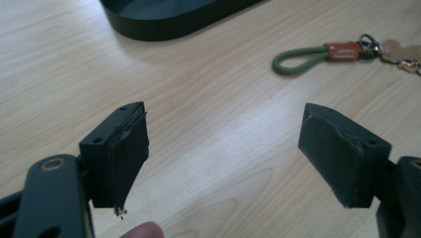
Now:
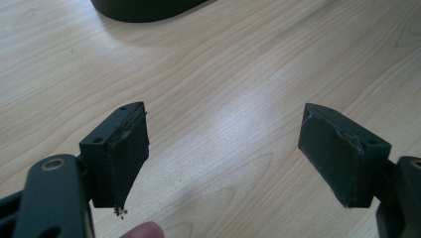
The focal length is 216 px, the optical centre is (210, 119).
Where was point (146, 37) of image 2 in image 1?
[158, 55]
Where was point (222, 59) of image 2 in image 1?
[228, 78]
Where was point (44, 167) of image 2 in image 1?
on the gripper
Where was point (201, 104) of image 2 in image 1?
[207, 120]
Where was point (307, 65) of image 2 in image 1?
[307, 86]
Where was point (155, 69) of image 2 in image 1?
[166, 86]
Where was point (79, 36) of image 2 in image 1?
[97, 52]
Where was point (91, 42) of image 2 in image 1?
[108, 58]
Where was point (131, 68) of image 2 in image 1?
[144, 84]
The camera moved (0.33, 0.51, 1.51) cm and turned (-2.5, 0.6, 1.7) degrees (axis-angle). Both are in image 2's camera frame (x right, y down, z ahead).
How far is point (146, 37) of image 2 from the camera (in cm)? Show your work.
Match in image 1: (158, 55)
Lens distortion: small
Corrected for the turn = (158, 55) rotated by (2.5, -0.6, -1.7) degrees = (153, 46)
Parallax in y = 46 - 37 = 9 px, too small to triangulate
Depth ~ 23.1 cm
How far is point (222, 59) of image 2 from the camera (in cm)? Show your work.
Match in image 1: (228, 78)
Lens distortion: small
Corrected for the turn = (228, 78) rotated by (2.5, -0.6, -1.7) degrees = (225, 68)
Parallax in y = 68 - 59 = 9 px, too small to triangulate
Depth ~ 21.2 cm
